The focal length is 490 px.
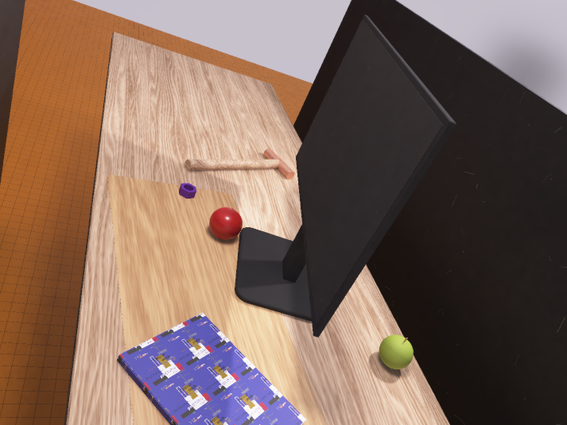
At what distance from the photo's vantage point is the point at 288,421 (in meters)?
0.672

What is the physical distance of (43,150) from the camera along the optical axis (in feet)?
8.338

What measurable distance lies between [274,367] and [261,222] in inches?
15.17

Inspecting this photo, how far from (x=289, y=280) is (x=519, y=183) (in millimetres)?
500

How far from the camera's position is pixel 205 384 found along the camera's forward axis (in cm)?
66.8

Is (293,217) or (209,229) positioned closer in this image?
(209,229)

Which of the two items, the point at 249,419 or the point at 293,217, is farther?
the point at 293,217

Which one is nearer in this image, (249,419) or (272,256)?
(249,419)

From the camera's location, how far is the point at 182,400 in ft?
2.079

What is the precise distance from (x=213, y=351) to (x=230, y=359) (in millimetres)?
27

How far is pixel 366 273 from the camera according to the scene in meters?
1.076

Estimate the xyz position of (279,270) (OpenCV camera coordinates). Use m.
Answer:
(-0.008, 0.112, 0.941)

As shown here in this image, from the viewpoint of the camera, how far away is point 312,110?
190.8 centimetres

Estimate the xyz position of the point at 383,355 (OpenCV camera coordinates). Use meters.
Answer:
(0.174, 0.249, 0.842)

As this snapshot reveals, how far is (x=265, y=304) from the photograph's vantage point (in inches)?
33.39

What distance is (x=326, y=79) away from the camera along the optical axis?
184.4cm

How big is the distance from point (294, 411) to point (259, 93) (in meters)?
1.285
